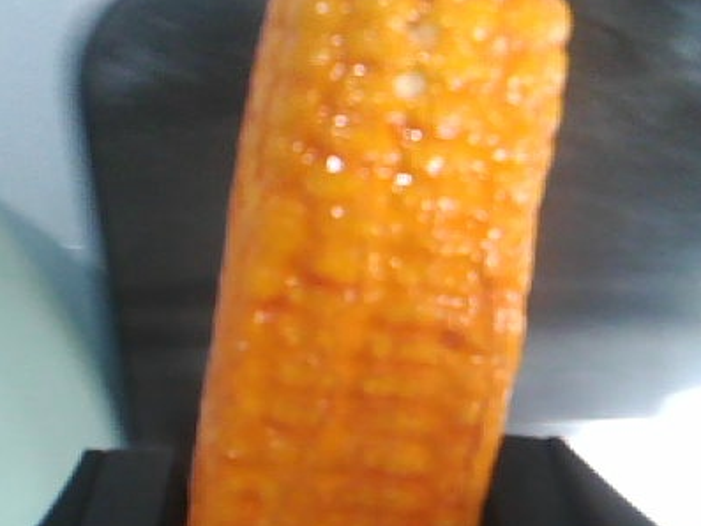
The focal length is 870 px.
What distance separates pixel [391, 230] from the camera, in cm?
8.9 centimetres

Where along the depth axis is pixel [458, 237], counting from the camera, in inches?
3.6 inches

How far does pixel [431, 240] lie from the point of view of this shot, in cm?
9.0 centimetres

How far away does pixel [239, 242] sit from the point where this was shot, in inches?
3.7 inches

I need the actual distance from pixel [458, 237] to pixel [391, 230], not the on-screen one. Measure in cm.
0.7 centimetres

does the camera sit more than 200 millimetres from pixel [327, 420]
No

